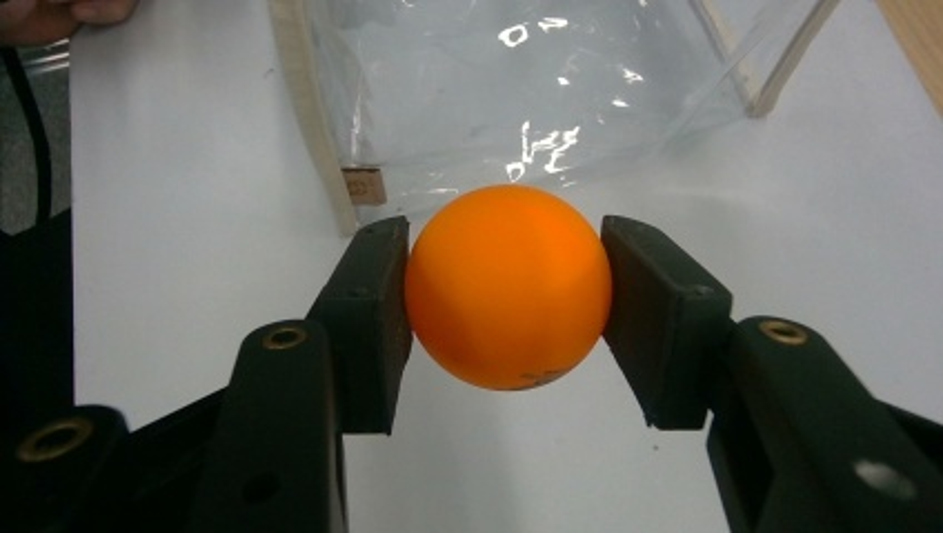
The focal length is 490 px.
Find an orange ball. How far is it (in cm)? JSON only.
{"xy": [508, 287], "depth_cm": 8.8}
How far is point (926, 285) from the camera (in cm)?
24.2
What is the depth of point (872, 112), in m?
0.266
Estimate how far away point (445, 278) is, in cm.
9.2
